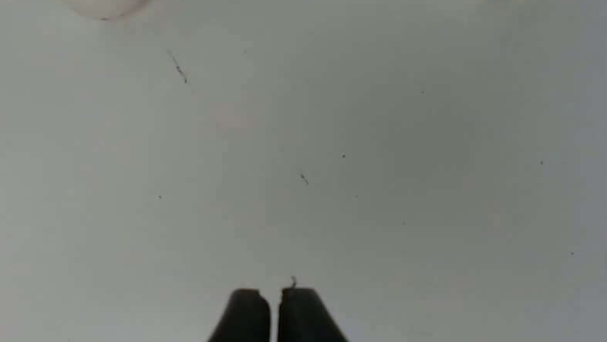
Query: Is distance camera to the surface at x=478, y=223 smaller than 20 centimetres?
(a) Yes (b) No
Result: b
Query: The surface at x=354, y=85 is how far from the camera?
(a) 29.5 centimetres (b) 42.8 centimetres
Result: a
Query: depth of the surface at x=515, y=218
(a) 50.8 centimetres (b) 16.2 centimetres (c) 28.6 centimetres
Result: c
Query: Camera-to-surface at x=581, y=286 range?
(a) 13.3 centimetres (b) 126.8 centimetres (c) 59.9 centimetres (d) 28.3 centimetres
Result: d
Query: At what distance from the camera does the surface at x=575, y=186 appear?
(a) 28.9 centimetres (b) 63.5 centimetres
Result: a
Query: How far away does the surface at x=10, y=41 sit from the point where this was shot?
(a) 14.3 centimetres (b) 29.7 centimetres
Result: b
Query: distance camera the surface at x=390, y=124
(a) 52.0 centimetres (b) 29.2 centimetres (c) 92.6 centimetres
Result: b
